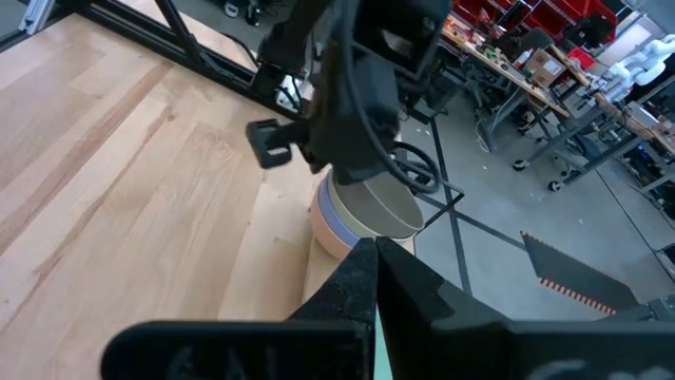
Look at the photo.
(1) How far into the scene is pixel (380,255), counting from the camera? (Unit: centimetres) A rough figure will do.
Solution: 9
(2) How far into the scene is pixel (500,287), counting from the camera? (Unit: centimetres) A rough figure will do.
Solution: 219
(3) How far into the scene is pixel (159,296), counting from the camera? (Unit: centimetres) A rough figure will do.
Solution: 41
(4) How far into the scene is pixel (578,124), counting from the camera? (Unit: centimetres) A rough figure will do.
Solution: 326
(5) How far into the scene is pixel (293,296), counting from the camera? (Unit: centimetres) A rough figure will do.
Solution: 50
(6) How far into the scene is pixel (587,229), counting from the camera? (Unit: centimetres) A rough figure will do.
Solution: 352
